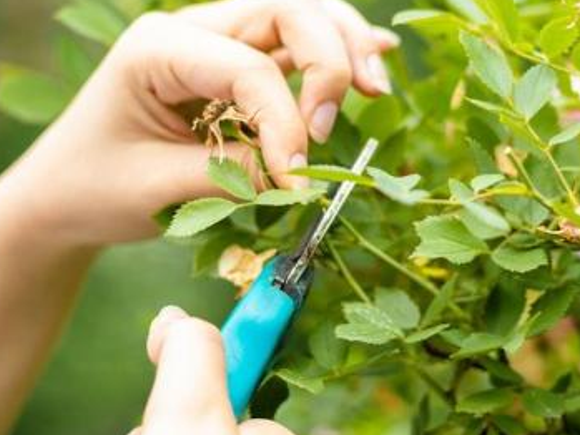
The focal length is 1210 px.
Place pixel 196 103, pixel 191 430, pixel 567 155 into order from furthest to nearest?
pixel 196 103 > pixel 567 155 > pixel 191 430

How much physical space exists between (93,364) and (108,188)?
2.44 m

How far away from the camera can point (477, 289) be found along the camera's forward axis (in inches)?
20.6

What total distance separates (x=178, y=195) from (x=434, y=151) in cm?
14

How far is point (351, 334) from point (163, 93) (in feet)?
0.67

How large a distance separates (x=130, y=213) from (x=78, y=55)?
167 millimetres

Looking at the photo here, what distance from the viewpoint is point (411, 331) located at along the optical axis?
498mm

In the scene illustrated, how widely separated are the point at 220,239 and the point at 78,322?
260cm

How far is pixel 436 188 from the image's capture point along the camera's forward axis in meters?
0.59

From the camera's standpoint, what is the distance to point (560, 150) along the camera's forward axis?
522mm

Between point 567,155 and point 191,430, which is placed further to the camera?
point 567,155

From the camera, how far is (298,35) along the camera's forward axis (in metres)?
0.59

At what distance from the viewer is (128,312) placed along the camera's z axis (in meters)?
3.07

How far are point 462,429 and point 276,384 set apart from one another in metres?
0.11

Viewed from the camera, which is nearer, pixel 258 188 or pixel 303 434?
pixel 258 188

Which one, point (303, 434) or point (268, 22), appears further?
point (303, 434)

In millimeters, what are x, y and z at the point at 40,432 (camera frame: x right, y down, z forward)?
(-618, 535, 3074)

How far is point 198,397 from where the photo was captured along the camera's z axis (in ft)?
1.42

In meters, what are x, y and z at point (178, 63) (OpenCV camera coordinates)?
(-0.05, -0.07, 0.58)

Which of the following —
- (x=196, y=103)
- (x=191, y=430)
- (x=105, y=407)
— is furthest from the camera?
(x=105, y=407)

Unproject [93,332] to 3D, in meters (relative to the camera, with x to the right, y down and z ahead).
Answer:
(-0.49, 0.29, 3.08)

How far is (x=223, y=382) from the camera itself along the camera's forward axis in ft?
1.46

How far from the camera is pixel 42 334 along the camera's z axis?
78cm
